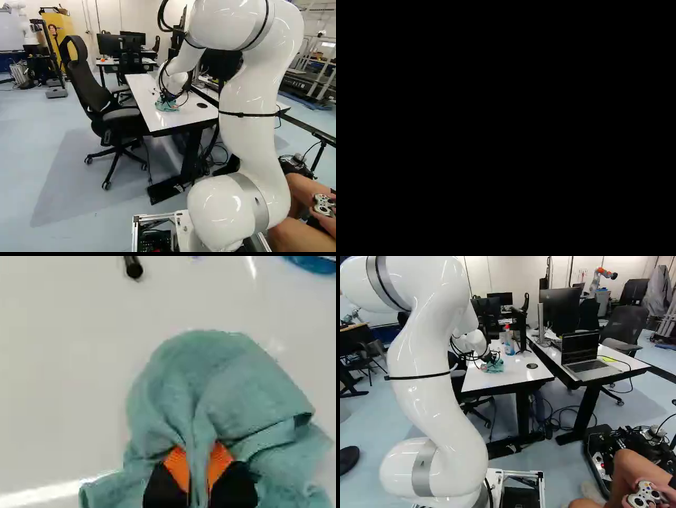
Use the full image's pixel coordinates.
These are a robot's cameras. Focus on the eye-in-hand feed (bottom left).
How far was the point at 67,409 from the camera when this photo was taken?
249 millimetres

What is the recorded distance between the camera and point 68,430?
240 millimetres

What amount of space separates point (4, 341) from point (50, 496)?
170 mm

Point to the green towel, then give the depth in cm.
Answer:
(214, 369), 18.3 cm

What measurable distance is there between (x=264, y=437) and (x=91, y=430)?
14.7 cm

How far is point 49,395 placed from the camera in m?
0.259

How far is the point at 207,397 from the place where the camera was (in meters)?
0.172

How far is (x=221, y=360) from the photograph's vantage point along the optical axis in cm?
18.3

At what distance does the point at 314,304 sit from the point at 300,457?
0.559ft

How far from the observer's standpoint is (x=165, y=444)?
16.9cm

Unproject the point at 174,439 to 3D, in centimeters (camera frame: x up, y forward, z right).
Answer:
(-3.6, 16.4, 0.4)

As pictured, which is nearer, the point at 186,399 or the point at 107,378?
the point at 186,399

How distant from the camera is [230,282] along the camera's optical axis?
0.291 meters

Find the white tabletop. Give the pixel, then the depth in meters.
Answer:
[53,354], 0.280 meters

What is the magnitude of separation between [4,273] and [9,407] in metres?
0.176

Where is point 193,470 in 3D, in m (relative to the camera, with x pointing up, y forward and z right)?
(-0.049, 0.145, 0.014)

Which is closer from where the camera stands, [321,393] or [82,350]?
[321,393]

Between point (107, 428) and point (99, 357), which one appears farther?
point (99, 357)

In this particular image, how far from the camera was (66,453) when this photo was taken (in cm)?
23.0
